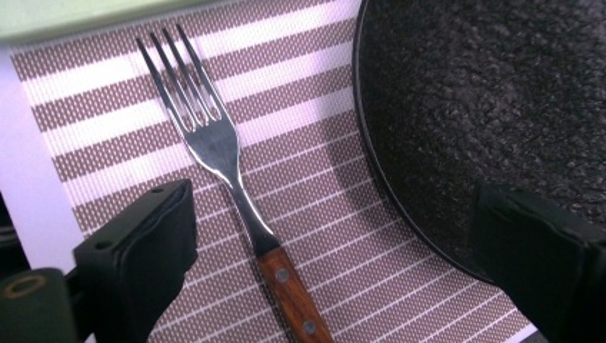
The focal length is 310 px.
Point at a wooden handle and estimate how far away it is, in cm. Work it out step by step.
Location: (306, 322)
Edge pixels: (280, 307), (306, 293)
Apparent size = √((306 − 280)² + (307 − 293)²) = 30 px
Physical size ≈ 1.4 cm
Depth = focal length × physical size / apparent size = 310 × 1.4 / 30 = 14.5 cm
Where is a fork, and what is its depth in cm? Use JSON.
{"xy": [209, 135], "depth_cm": 14.4}
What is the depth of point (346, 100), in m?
0.161
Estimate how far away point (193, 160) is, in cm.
14.3
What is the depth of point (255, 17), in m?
0.152
